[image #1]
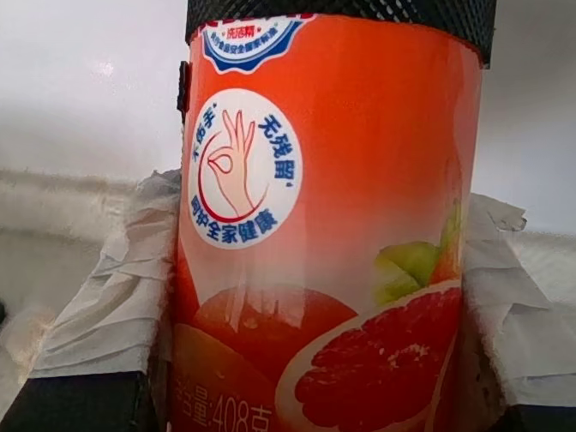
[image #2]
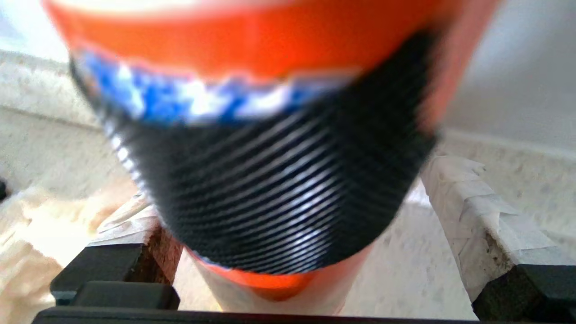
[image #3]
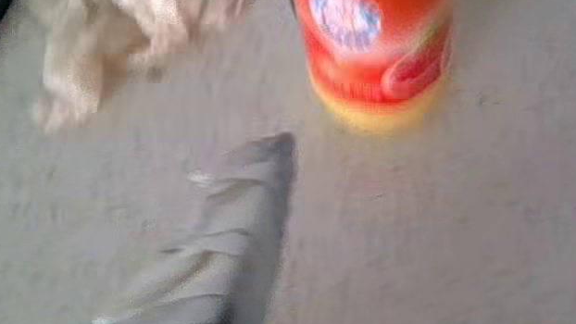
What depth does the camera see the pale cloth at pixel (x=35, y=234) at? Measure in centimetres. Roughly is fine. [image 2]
13
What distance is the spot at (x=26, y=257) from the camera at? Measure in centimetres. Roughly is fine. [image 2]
13
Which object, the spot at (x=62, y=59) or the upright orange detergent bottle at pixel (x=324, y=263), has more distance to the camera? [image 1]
spot at (x=62, y=59)
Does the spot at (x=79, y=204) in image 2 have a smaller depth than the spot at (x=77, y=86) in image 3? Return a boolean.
true
